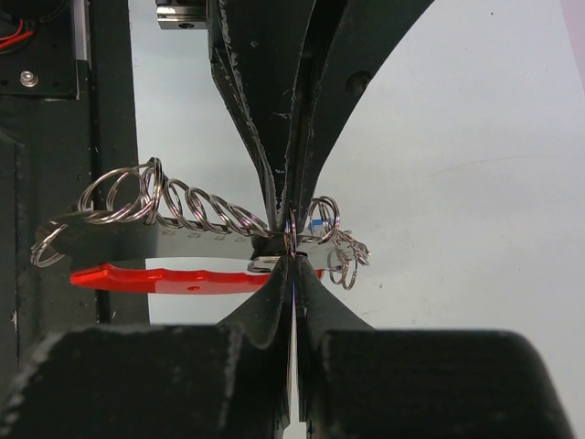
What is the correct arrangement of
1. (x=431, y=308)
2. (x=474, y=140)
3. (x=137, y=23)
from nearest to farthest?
1. (x=137, y=23)
2. (x=431, y=308)
3. (x=474, y=140)

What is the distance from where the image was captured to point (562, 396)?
0.47m

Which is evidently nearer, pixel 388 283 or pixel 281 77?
pixel 281 77

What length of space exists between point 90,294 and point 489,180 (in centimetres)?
50.3

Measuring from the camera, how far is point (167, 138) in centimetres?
36.9

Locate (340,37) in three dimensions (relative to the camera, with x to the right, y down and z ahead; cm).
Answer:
(1.2, -4.9, 9.4)

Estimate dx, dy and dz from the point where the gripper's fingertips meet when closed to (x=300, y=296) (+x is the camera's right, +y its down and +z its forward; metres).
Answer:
(0.002, 0.004, -0.051)

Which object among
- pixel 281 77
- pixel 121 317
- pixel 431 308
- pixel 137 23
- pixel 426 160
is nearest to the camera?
pixel 281 77

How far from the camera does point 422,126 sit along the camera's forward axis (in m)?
0.48

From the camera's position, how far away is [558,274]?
504mm

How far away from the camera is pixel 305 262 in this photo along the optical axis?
130mm

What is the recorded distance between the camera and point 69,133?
0.34 m

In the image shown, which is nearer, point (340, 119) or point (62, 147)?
point (340, 119)

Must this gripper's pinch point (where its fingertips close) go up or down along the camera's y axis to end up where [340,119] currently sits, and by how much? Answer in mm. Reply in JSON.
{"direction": "up", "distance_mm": 51}

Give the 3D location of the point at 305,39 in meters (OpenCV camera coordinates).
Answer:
(0.002, -0.050, 0.097)

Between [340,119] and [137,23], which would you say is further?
[137,23]

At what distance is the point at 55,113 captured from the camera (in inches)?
13.21

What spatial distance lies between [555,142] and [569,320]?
27.1 centimetres

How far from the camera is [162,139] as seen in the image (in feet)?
1.20

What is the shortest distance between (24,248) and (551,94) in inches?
29.01

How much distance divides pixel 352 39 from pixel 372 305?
13.77 inches

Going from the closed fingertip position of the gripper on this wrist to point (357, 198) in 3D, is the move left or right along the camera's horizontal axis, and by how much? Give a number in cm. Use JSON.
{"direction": "right", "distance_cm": 7.4}

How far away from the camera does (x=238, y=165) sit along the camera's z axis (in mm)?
387

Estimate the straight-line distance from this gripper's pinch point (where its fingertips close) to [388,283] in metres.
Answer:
0.29

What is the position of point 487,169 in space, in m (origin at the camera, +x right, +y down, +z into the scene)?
(0.268, -0.074, 0.499)

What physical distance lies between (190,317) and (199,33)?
31.1 cm

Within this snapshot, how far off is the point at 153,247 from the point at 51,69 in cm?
29.8
